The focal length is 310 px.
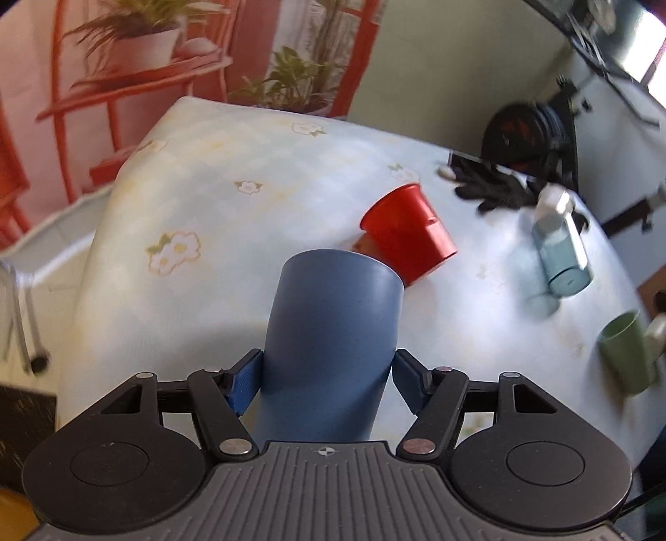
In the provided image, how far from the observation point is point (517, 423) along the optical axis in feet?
0.20

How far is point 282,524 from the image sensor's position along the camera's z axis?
0.129ft

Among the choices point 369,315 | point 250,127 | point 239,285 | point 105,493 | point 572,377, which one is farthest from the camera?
point 250,127

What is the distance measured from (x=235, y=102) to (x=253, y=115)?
44.3 centimetres

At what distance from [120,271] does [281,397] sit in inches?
6.67

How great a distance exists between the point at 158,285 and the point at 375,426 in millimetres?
180

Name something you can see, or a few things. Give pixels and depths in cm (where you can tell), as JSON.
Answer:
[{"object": "blue cup", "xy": [331, 333], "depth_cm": 12.0}, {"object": "green cup", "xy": [629, 354]}]

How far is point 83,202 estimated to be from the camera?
1.870 ft

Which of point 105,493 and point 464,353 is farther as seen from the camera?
point 464,353

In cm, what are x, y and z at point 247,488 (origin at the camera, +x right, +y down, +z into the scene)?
(-1.5, 3.9, 4.8)

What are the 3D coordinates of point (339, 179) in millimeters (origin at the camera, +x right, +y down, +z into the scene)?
(12, -109, 322)

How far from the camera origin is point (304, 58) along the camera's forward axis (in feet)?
2.32

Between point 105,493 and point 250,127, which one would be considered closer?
point 105,493

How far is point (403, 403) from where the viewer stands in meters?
0.20

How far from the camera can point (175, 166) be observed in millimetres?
275

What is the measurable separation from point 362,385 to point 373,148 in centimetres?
34.3

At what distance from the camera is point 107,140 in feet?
1.68

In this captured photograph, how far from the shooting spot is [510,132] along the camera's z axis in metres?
1.14
